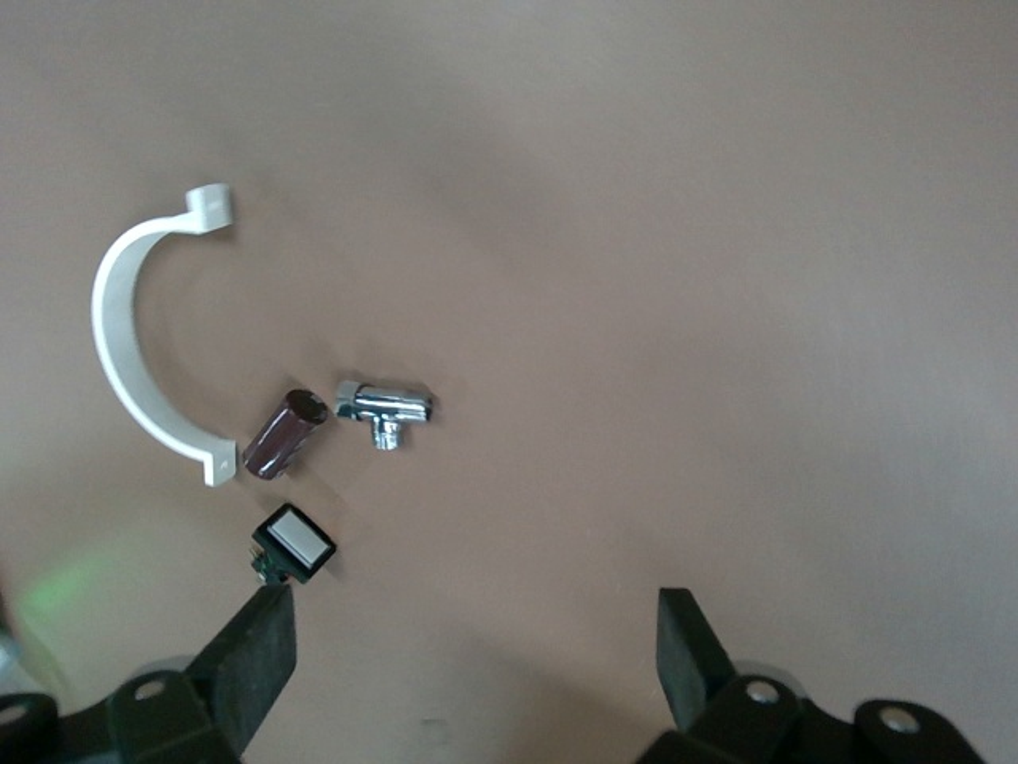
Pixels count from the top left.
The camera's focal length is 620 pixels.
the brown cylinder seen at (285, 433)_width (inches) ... 1
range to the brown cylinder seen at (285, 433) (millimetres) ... 392
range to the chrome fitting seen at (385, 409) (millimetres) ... 375
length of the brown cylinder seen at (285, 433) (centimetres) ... 7
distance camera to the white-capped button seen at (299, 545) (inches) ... 17
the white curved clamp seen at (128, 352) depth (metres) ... 0.42
